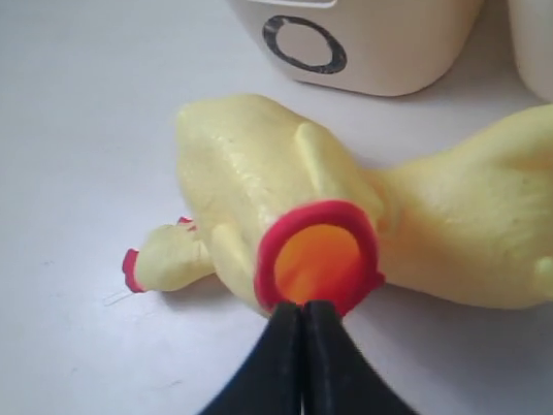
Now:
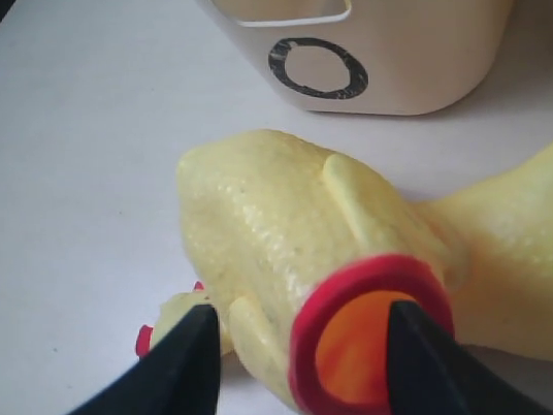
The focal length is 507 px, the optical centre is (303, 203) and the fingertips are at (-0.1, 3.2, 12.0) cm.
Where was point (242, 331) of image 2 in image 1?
[221, 250]
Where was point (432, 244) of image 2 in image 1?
[371, 199]
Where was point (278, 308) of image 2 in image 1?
[250, 231]
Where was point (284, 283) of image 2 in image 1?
[257, 213]
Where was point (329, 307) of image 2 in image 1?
[287, 232]
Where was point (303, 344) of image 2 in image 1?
[266, 257]
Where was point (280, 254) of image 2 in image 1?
[256, 191]
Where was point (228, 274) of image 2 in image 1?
[214, 205]
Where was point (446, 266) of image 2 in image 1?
[379, 217]
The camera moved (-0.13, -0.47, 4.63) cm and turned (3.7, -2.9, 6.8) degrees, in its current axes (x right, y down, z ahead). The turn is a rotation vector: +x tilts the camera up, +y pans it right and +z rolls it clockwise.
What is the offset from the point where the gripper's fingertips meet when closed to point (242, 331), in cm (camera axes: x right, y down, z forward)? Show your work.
Same point in image 1: (221, 250)
Lens distortion: small
Corrected for the turn = (221, 250) rotated by (-3.7, 2.9, -6.8) degrees = (255, 291)
Disparity in y = 291 − 331 = -40 px
Pixels from centre = 291 − 203 = 88 px
Depth = (focal length × move down − pixels from centre × move ahead) / disparity = (507 × (-0.47) − 88 × 4.63) / (-40) = (-238.29 − 407.44) / (-40) = -645.73 / (-40) = 16.1 cm
Right of the camera = (x − centre x) × depth / focal length = (242 − 303) × 16.1 / 507 = -1.9 cm
Down from the camera = (y − centre y) × depth / focal length = (331 − 203) × 16.1 / 507 = 4.1 cm
Offset = (right, down, depth) − fingertips = (-1.9, 4.1, 16.1) − (-0.1, 3.2, 12.0) = (-1.8, 0.9, 4.1) cm
Between the fingers? no
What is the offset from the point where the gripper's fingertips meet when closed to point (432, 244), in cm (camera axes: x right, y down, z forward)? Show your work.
Same point in image 1: (371, 199)
Lens distortion: small
Corrected for the turn = (371, 199) rotated by (-3.7, 2.9, -6.8) degrees = (398, 222)
Disparity in x = 398 − 432 = -34 px
Pixels from centre = 398 − 303 = 95 px
Depth = (focal length × move right − pixels from centre × move ahead) / disparity = (507 × (-0.13) − 95 × 4.63) / (-34) = (-65.91 − 439.85) / (-34) = -505.76 / (-34) = 14.9 cm
Right of the camera = (x − centre x) × depth / focal length = (432 − 303) × 14.9 / 507 = 3.8 cm
Down from the camera = (y − centre y) × depth / focal length = (244 − 203) × 14.9 / 507 = 1.2 cm
Offset = (right, down, depth) − fingertips = (3.8, 1.2, 14.9) − (-0.1, 3.2, 12.0) = (3.9, -2.0, 2.9) cm
Between the fingers? no
